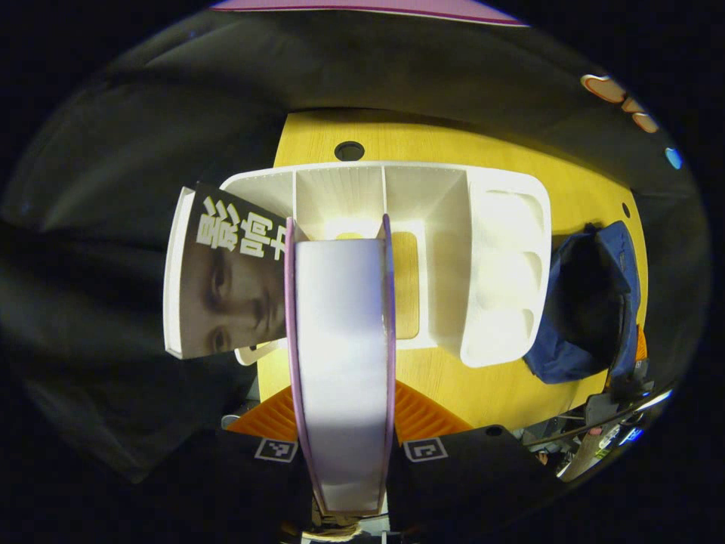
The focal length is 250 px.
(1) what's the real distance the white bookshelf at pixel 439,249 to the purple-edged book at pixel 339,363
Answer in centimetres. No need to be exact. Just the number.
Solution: 26
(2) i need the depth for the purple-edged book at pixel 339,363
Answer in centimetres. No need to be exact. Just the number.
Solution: 9
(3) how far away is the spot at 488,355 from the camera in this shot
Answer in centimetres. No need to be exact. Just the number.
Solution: 23
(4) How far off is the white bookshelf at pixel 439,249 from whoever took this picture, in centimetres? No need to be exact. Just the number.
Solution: 31
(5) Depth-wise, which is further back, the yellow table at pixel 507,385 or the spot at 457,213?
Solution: yellow table at pixel 507,385
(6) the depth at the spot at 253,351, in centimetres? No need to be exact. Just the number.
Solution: 26
